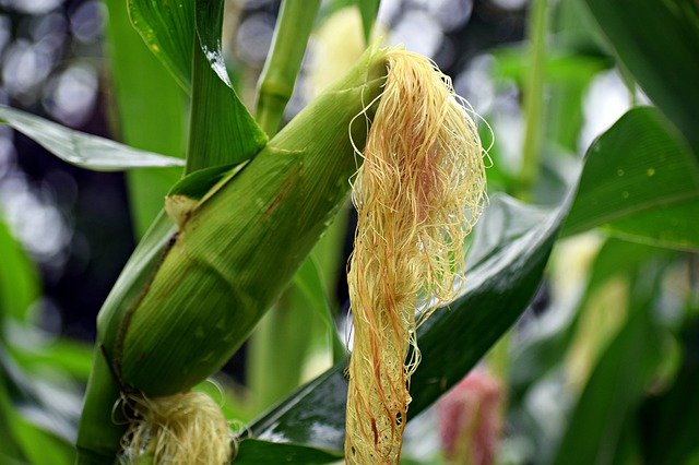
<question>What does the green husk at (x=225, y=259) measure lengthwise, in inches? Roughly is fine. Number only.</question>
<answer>9</answer>
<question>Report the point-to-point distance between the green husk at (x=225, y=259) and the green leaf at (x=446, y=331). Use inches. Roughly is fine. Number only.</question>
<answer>5</answer>
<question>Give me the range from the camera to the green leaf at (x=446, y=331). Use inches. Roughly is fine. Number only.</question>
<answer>28</answer>
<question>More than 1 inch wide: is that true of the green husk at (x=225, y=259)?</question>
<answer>Yes.</answer>
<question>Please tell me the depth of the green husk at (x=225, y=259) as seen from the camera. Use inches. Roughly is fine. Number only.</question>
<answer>25</answer>
